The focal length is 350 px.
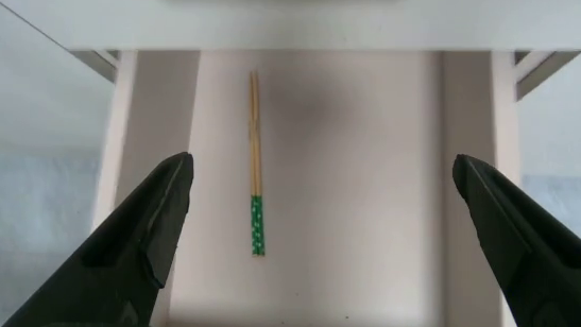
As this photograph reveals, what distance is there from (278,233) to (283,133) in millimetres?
124

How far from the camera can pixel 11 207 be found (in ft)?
2.862

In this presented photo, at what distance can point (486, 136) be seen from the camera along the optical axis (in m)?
0.296

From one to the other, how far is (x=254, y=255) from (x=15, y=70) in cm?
30.1

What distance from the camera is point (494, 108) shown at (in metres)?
0.288

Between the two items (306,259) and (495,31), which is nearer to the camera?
(495,31)

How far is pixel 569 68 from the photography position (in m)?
0.277

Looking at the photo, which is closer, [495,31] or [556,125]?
[495,31]

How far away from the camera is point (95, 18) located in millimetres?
249

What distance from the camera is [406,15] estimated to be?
22.9 cm

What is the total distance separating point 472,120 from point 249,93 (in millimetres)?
265

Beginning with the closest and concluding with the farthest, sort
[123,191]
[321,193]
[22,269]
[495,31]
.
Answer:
1. [495,31]
2. [123,191]
3. [321,193]
4. [22,269]

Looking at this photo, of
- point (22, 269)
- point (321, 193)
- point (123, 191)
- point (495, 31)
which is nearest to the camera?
point (495, 31)

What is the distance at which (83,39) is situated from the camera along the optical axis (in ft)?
0.907

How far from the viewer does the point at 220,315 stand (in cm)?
40.5

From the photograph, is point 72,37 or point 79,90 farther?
point 79,90

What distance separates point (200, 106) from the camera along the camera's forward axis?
457 millimetres

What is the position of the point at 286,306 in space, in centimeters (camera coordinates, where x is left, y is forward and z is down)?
(0.4, 39.8, 16.6)

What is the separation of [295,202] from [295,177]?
1.18 inches

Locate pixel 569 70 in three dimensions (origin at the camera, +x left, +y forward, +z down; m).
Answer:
(-0.231, 0.280, -0.077)

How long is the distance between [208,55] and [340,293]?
345 millimetres

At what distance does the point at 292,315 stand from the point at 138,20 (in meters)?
0.331

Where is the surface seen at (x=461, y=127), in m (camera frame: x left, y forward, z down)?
(-0.178, 0.356, -0.037)
